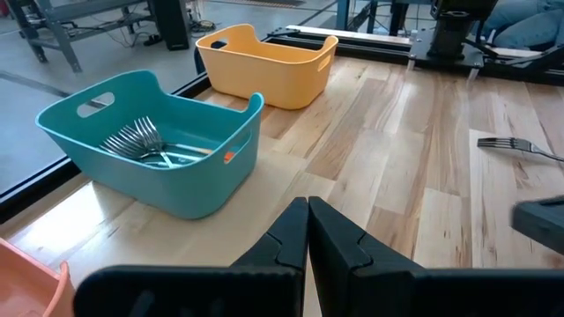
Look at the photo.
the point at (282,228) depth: 7.6 centimetres.
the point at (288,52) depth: 49.9 centimetres.
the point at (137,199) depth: 28.9 centimetres.
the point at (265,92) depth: 42.1 centimetres.
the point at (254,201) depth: 28.6 centimetres.
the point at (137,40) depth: 353.0 centimetres.
